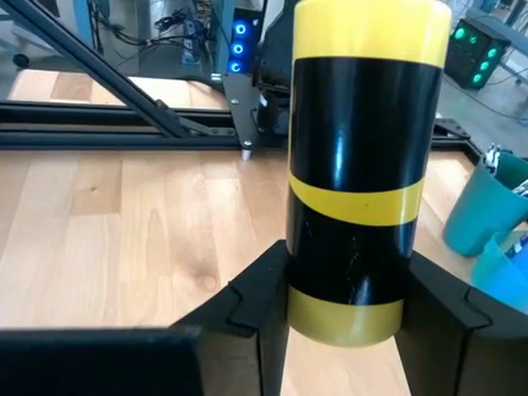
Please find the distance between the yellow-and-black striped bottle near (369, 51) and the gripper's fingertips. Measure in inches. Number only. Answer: 2.4
